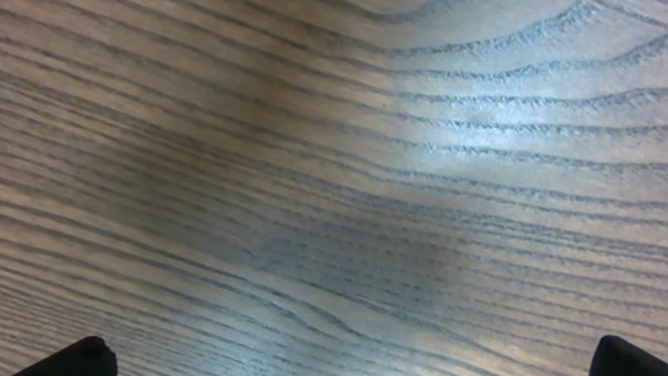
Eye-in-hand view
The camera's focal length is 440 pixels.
front-most of the spot at pixel (651, 360), the spot at pixel (636, 337) ... the spot at pixel (651, 360)
shallower of the spot at pixel (7, 371) and the spot at pixel (139, 92) ... the spot at pixel (139, 92)
sensor-to-spot at pixel (27, 56) distance ... 152 mm
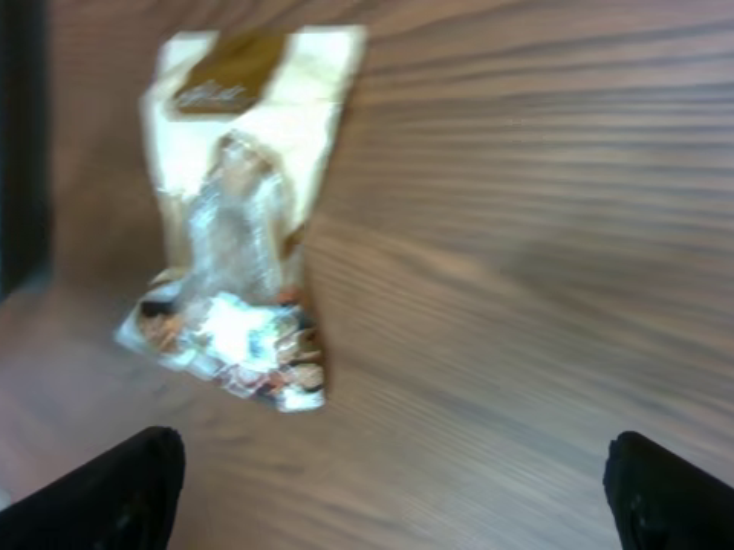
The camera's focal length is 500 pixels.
front-most of the spot at pixel (109, 164), the spot at pixel (190, 142) ... the spot at pixel (190, 142)
shallower of the spot at pixel (288, 414) and the spot at pixel (710, 358) ... the spot at pixel (710, 358)
sensor-to-spot at pixel (636, 210) distance ... 197 mm
